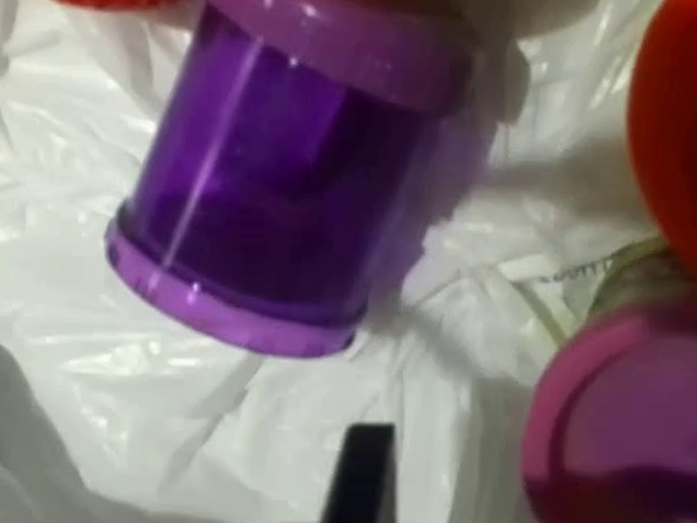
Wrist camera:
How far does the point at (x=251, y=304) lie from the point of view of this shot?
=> Approximately 174 mm.
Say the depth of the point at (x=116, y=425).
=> Estimated at 230 mm.
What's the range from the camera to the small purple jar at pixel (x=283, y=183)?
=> It's 169 mm away.
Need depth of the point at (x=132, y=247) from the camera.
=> 177 mm, roughly.
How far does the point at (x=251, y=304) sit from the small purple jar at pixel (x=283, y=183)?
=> 21 mm or so.
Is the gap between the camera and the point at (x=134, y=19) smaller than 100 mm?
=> Nope
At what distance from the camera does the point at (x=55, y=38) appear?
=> 212 mm from the camera.
